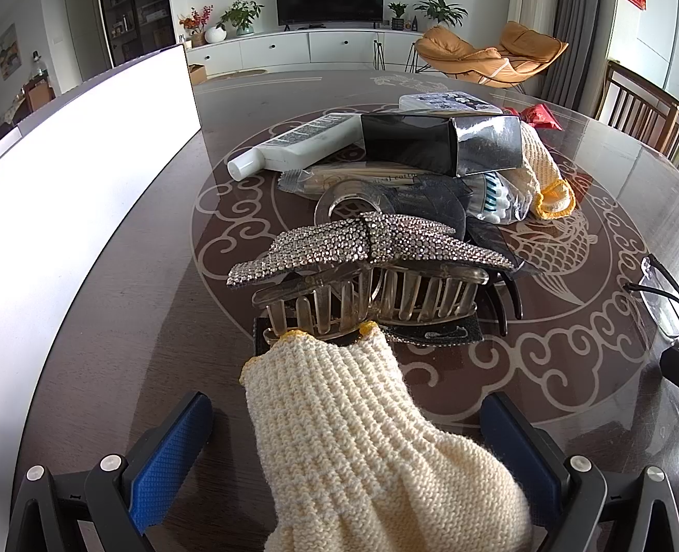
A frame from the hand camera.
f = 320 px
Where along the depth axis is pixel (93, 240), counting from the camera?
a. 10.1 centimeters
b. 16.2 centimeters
b
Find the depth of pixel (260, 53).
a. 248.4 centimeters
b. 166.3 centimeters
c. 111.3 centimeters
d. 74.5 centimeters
a
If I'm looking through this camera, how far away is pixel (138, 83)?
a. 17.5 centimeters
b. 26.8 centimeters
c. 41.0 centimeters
a
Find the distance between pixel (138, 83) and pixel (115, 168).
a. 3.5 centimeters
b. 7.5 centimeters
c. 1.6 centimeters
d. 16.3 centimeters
b
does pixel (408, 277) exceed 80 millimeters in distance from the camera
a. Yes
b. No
a
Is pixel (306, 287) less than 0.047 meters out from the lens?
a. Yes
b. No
b
